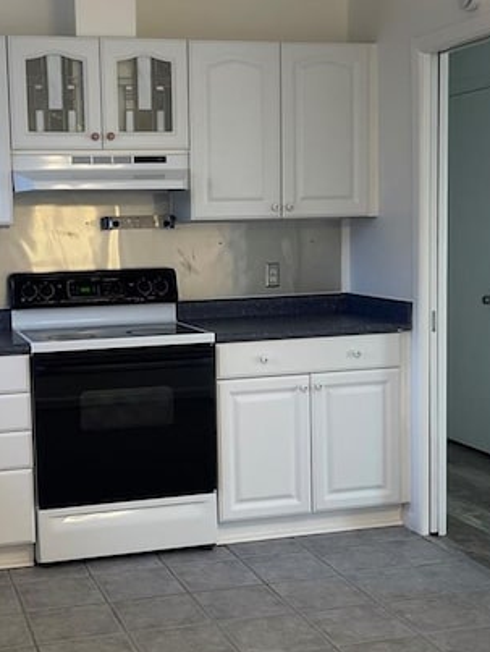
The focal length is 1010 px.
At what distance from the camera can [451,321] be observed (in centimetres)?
596

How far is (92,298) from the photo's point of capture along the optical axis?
443cm

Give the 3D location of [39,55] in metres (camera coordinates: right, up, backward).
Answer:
(-0.83, 1.09, -4.05)

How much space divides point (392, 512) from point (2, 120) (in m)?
2.36

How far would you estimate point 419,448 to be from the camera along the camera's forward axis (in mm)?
4388

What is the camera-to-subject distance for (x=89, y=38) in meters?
4.12

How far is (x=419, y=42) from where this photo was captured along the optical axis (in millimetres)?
4164

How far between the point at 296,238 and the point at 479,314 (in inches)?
53.4

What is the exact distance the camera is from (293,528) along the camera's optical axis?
4361 mm

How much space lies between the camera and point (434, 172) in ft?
13.8

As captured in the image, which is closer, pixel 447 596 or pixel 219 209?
pixel 447 596

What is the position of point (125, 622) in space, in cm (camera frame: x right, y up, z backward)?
(-41, -101, -345)

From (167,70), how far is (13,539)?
2.02 m

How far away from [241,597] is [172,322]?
1367mm

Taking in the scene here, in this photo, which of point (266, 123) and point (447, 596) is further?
point (266, 123)

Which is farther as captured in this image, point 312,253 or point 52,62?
point 312,253

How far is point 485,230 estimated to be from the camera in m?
5.53

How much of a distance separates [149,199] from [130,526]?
148 cm

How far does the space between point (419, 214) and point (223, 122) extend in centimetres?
91

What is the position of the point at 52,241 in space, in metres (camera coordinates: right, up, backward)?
(-0.86, 0.37, -4.46)

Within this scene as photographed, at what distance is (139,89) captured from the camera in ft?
13.8
